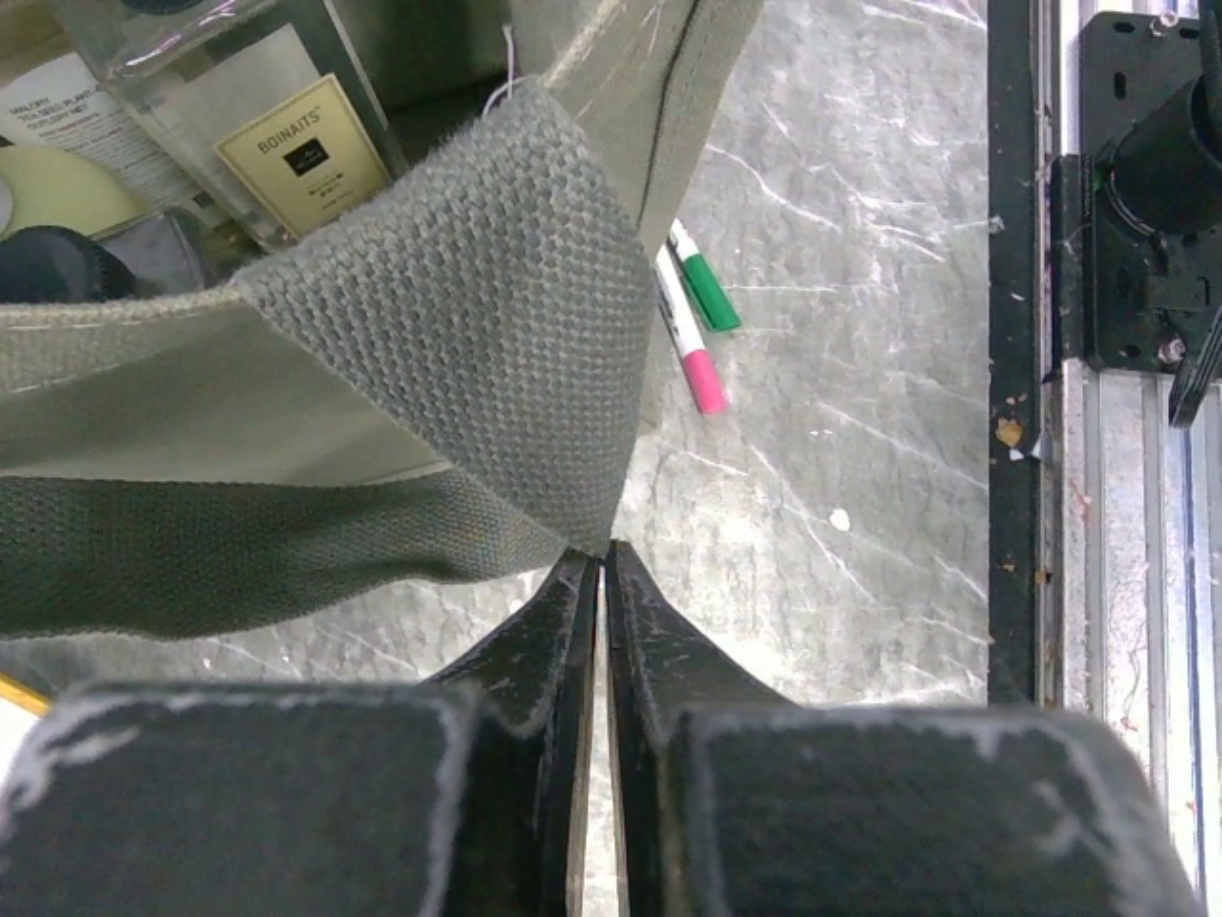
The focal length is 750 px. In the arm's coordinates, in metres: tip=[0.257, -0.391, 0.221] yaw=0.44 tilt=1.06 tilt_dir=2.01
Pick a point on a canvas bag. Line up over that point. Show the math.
Canvas bag: pixel (405, 400)
Going straight down, the gripper lands at: (617, 587)
Offset right in the image: about -0.027 m
Offset up in the image: about 0.016 m
Image right, in the arm's axes = (cos(yaw), sin(yaw)) = (cos(0.44), sin(0.44)) = (0.905, 0.426)
Image up, in the arm's axes = (-sin(yaw), cos(yaw)) = (-0.426, 0.905)
Move = offset right * image right + offset up * image up = -0.027 * (0.905, 0.426) + 0.016 * (-0.426, 0.905) = (-0.031, 0.003) m
Goal = tip + move = (0.257, -0.391) + (-0.031, 0.003) = (0.226, -0.388) m
Length of the move = sqrt((-0.031)^2 + 0.003^2) = 0.031 m
Lined up already (within 0.02 m)? 0.031 >= 0.02, so no
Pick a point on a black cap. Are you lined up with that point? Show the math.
Black cap: pixel (48, 262)
Going straight down, the gripper lands at: (617, 587)
Offset right in the image: about -0.147 m
Offset up in the image: about 0.077 m
Image right, in the arm's axes = (cos(yaw), sin(yaw)) = (cos(0.44), sin(0.44)) = (0.905, 0.426)
Image up, in the arm's axes = (-sin(yaw), cos(yaw)) = (-0.426, 0.905)
Move = offset right * image right + offset up * image up = -0.147 * (0.905, 0.426) + 0.077 * (-0.426, 0.905) = (-0.166, 0.007) m
Goal = tip + move = (0.257, -0.391) + (-0.166, 0.007) = (0.091, -0.384) m
Length of the move = sqrt((-0.166)^2 + 0.007^2) = 0.166 m
Lined up (within 0.02 m)? 0.166 >= 0.02, so no
